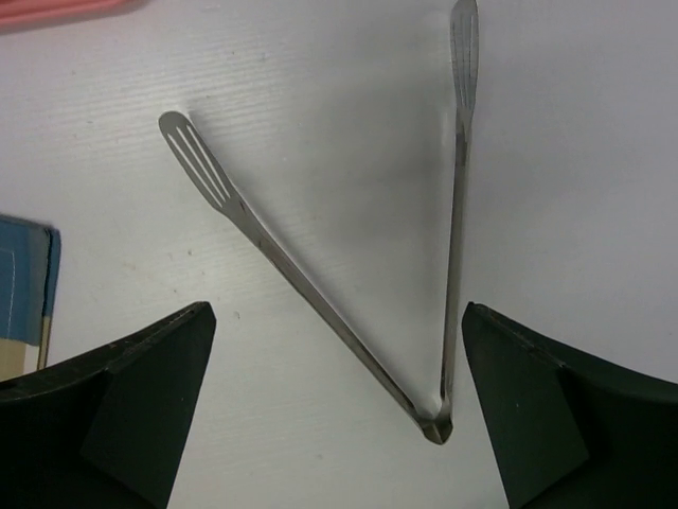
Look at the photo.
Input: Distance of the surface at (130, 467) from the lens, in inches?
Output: around 4in
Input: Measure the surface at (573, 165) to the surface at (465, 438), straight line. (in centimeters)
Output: around 21cm
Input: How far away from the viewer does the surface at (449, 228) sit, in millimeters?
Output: around 262mm
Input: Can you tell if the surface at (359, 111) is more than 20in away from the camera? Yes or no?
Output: no
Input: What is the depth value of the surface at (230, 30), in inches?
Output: around 9in
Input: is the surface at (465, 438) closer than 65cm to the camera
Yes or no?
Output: yes
